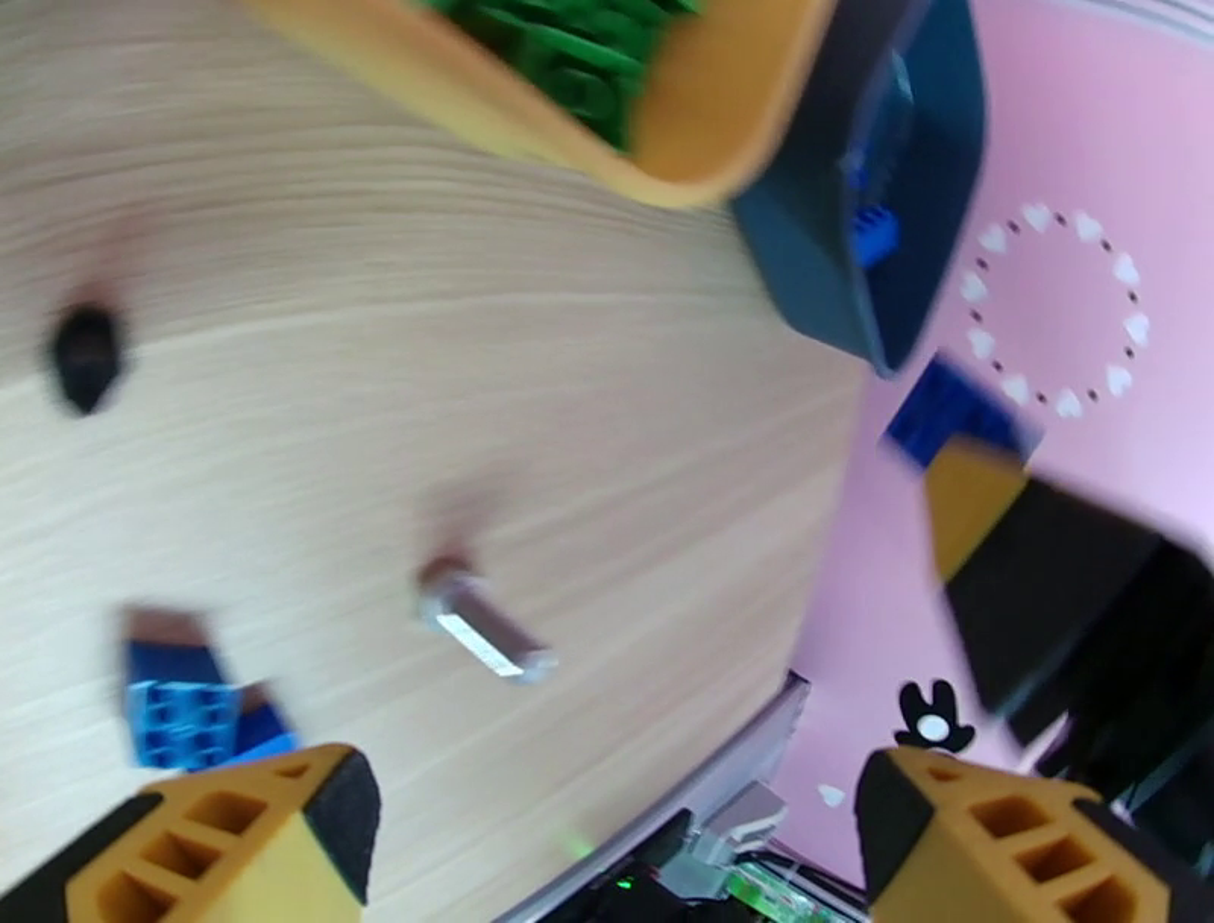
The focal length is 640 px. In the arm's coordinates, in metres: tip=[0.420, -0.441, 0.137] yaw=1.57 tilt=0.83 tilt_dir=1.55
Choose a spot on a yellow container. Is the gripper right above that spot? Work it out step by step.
Yellow container: at (713, 107)
Spot straight below the gripper: (295, 508)
Error right in the image ≈ 0.115 m
Error up in the image ≈ 0.103 m
Image right, in the arm's axes = (cos(yaw), sin(yaw)) = (cos(1.57), sin(1.57)) = (0.001, 1.000)
Image up, in the arm's axes = (-sin(yaw), cos(yaw)) = (-1.000, 0.001)
Move = error right · image right + error up · image up = 0.115 · (0.001, 1.000) + 0.103 · (-1.000, 0.001) = (-0.103, 0.115) m
Goal = tip + move = (0.420, -0.441) + (-0.103, 0.115) = (0.317, -0.326) m
Distance to move = √((-0.103)² + 0.115²) = 0.154 m
Lined up (within 0.02 m)? 0.154 ≥ 0.02, so no
